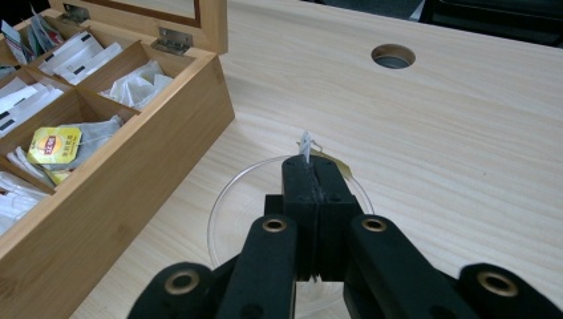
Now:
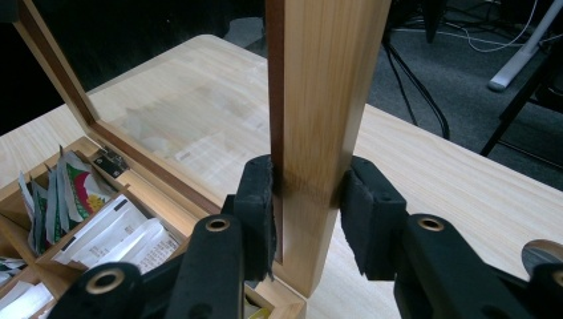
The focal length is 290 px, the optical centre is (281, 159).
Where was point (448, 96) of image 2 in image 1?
hidden
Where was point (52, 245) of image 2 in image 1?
[38, 60]
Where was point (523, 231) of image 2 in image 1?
[381, 45]
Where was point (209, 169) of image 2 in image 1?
hidden
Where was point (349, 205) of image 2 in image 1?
on the gripper
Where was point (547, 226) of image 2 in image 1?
[396, 40]
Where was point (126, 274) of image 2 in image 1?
on the gripper
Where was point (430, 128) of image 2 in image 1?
hidden
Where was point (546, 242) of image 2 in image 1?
[396, 47]
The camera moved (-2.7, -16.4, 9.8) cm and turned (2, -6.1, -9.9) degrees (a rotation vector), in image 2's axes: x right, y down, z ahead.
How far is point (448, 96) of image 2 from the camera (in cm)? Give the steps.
Same point in image 1: hidden, so can't triangulate
Estimated depth: about 132.3 cm
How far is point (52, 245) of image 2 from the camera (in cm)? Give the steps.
Same point in image 1: (38, 60)
Lens distortion: small
Corrected for the turn = (38, 60) rotated by (-2, 6.1, 9.9) degrees = (106, 44)
Shift in y = 44 - 245 = -201 px
Pixels from centre = 44 - 159 = -115 px
Depth = (focal length * move down - pixels from centre * move ahead) / shift = (290 * (-16.4) - (-115) * 9.8) / (-201) = (-4756 - (-1127)) / (-201) = -3629 / (-201) = 18.1 cm
